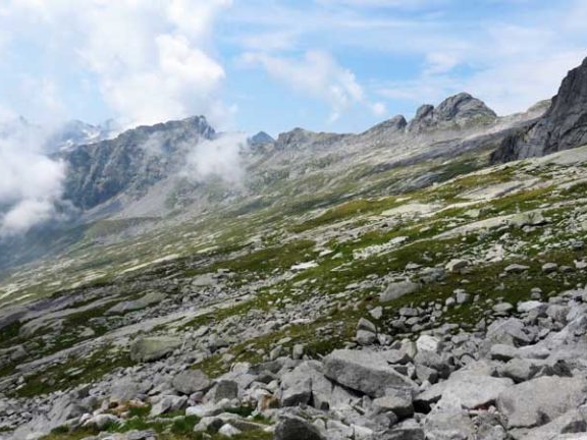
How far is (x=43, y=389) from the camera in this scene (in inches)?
1584

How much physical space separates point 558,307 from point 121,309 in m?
59.4

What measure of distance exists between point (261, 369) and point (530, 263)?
1863cm

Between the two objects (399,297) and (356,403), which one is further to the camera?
(399,297)

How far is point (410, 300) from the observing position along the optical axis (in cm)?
3019

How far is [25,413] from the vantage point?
34.5 metres

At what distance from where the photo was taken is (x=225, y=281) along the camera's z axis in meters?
71.3

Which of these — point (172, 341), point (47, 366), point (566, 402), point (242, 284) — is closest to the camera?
point (566, 402)

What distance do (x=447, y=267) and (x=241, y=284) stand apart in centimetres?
3511

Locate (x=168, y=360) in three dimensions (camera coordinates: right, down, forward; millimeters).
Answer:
(-8627, 9759, 35653)

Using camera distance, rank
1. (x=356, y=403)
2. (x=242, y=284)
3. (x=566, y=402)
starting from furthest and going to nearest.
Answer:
(x=242, y=284) → (x=356, y=403) → (x=566, y=402)

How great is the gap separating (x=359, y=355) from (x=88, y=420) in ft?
33.7

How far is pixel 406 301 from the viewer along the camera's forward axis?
30225 millimetres

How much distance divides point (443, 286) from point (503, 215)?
3069 centimetres

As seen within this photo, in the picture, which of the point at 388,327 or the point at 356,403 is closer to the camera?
the point at 356,403

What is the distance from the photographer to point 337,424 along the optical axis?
14473mm

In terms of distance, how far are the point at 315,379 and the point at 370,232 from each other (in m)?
58.8

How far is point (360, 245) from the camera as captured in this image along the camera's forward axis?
2623 inches

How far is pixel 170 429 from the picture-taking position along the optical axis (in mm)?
15569

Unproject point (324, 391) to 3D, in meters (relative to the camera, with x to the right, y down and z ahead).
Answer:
(1.12, 6.14, 17.89)

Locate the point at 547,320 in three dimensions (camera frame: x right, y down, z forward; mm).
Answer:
(11415, 4518, 21706)

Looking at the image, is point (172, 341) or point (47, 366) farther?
point (47, 366)

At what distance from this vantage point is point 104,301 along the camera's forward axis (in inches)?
3170
